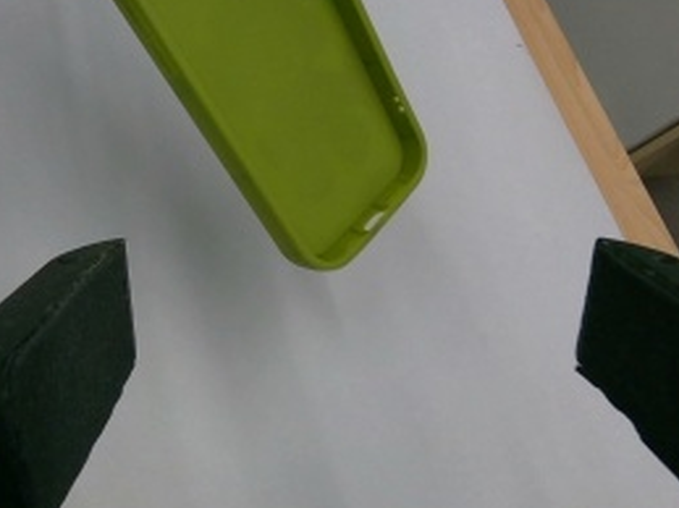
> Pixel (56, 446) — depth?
7.3 centimeters from the camera.
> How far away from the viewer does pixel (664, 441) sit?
About 8.4 centimeters.
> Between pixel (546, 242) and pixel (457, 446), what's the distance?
Straight line: 15.2 centimeters.
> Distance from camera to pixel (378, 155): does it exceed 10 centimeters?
Yes
